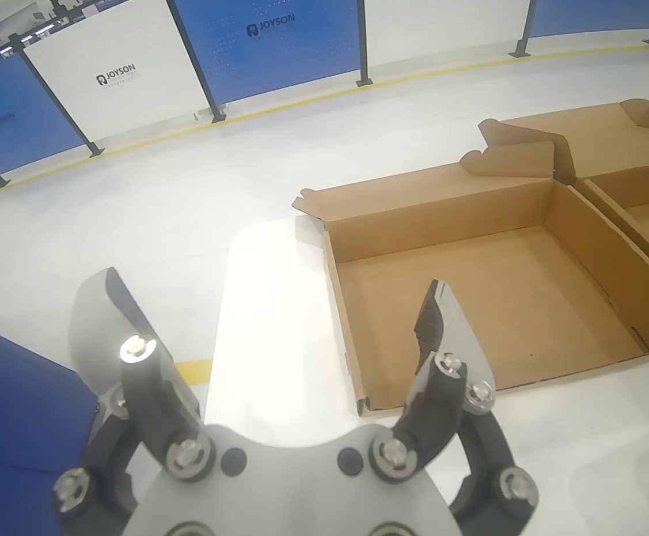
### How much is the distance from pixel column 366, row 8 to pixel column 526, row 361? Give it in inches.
113.7 in

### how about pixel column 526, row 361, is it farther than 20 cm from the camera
yes

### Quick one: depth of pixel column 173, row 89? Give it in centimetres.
244.5 cm

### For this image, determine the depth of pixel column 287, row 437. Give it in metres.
0.274 m

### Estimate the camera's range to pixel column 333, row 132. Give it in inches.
85.1 in

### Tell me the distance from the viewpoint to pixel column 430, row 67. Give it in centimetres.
264.7 cm

